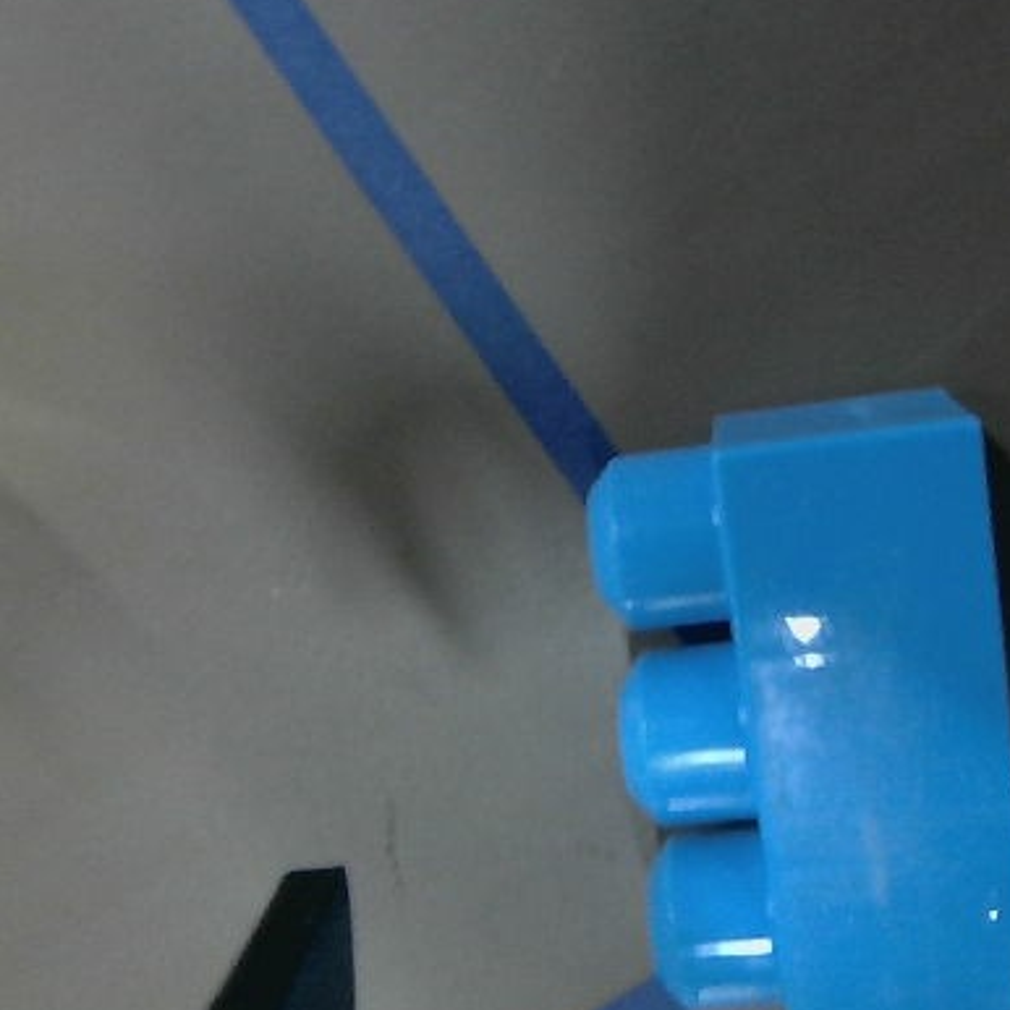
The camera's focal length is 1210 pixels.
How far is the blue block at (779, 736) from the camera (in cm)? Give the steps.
Real size ≈ 5.7 cm
Edge pixels: (623, 752), (1008, 713)
Size in pixels = sqrt((1008 - 623)^2 + (752 - 713)^2) = 387 px
Depth = focal length * real size / size in pixels = 1210 * 5.7 / 387 = 17.8 cm
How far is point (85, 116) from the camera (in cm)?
19.8
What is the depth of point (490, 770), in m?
0.214
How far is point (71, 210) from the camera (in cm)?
20.1
